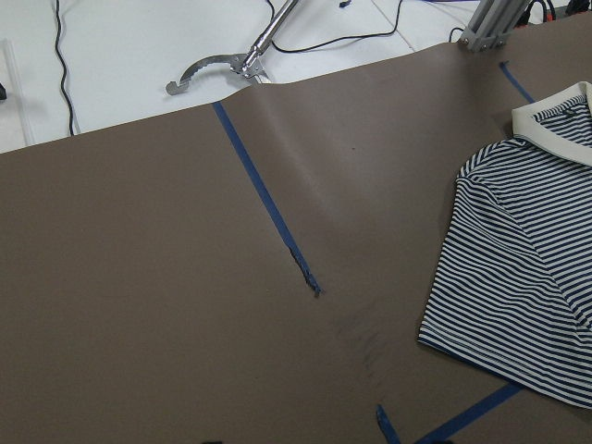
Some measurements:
From where the picture was taken, the spot at <473, 379> is about 14.9 inches away.
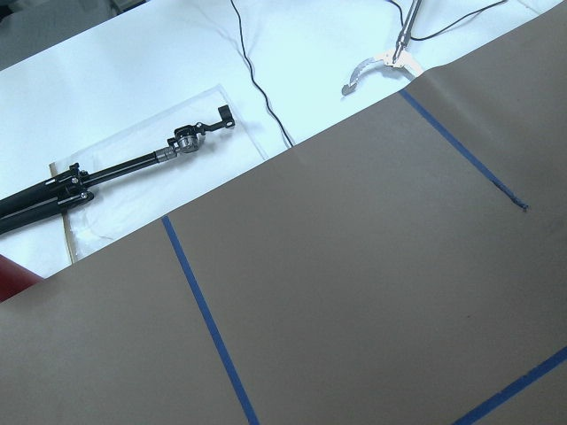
From where the picture was taken, the spot at <361, 356> is about 18.0 inches away.
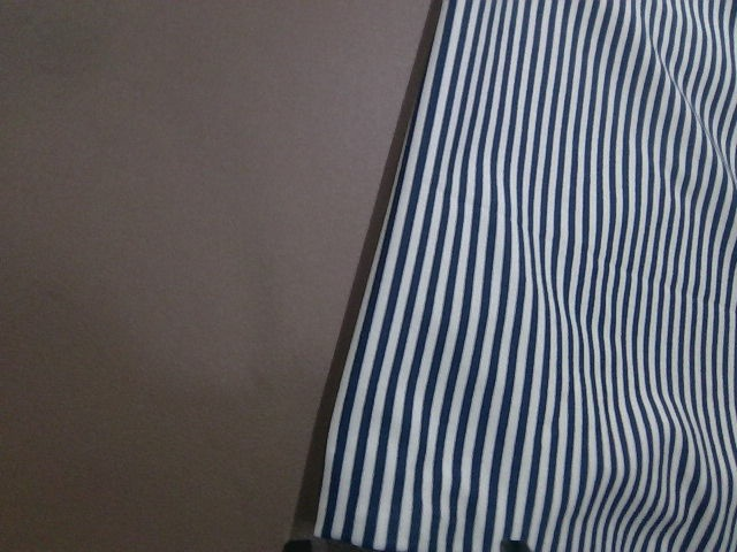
From where the picture was taken, the spot at <227, 108> is about 6.8 inches away.
